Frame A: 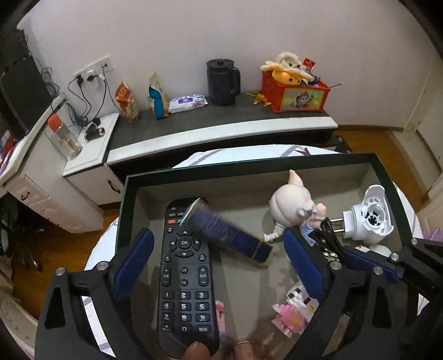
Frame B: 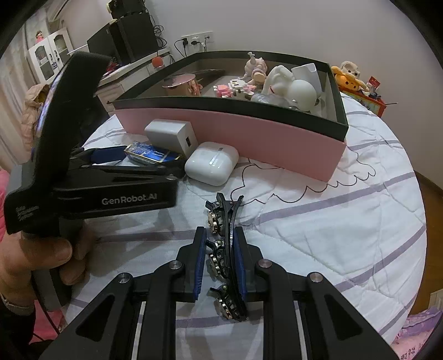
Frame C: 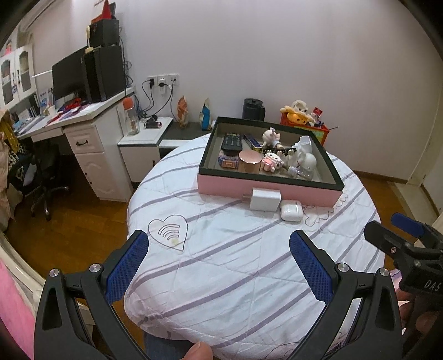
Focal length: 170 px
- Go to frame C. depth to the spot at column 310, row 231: 25.9 centimetres
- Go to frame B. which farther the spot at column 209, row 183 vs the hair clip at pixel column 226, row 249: The spot at column 209, row 183
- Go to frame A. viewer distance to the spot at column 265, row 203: 17.6 centimetres
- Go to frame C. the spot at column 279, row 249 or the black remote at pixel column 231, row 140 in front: The spot at column 279, row 249
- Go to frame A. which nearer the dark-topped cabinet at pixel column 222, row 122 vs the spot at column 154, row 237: The spot at column 154, row 237
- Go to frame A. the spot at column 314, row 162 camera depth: 14.7 centimetres
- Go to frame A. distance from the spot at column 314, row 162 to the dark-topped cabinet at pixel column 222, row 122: 64.8 centimetres
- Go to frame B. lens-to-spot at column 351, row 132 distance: 16.2 centimetres
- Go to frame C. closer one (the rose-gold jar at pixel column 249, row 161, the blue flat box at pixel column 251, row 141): The rose-gold jar
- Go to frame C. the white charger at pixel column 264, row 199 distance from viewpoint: 27.6 centimetres
